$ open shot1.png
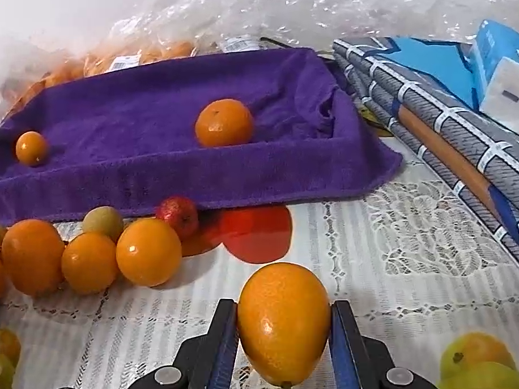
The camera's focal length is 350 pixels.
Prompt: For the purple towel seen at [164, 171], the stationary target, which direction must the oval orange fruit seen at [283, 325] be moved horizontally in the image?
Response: Left

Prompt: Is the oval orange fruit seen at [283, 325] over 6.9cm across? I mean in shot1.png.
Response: No

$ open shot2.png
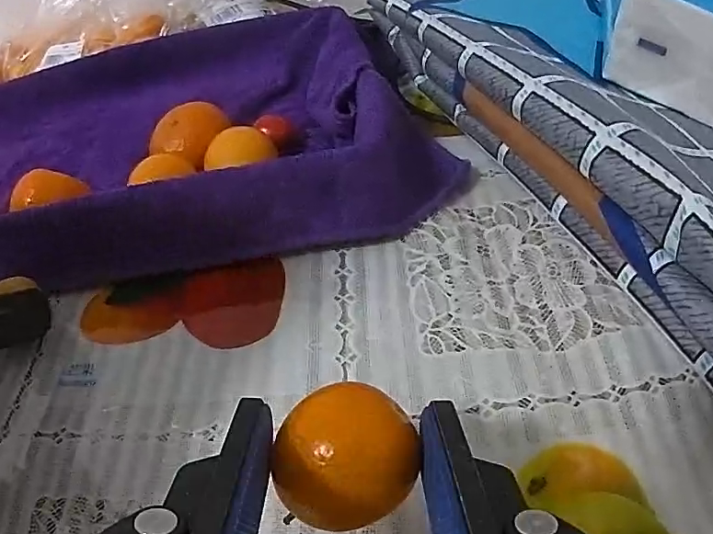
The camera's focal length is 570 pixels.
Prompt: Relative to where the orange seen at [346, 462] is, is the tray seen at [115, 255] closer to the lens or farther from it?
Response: Farther

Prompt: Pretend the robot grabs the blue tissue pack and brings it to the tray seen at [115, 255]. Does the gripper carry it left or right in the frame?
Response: Left

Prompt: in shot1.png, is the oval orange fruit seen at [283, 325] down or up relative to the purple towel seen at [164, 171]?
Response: Down

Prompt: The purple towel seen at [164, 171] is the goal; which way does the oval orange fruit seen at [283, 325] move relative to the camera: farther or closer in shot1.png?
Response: Farther

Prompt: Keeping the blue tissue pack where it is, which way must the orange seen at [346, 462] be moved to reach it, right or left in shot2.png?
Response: Right

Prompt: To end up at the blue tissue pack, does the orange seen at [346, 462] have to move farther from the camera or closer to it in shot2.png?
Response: Farther

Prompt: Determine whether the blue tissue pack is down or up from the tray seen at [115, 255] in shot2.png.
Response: Up

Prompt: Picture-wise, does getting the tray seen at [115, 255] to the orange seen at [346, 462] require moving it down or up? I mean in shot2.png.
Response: Down

